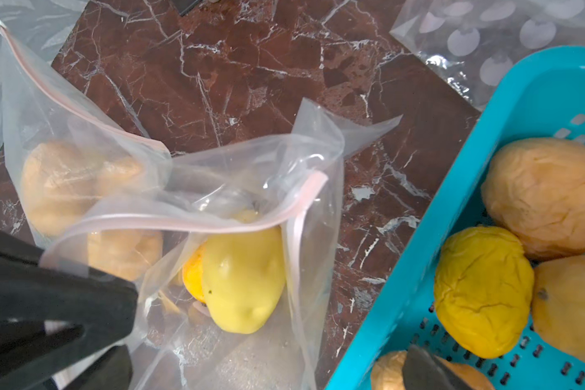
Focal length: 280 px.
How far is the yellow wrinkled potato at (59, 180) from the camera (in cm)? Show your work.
True span ≈ 7.6 cm
Edge pixels: (25, 215), (83, 157)
Apparent span = √((83 − 25)² + (215 − 157)²) = 82 px
Distance = focal length × true span / apparent span = 280 × 7.6 / 82 = 26.0 cm
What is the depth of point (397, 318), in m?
0.16
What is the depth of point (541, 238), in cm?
19.3
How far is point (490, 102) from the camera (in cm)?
16.9
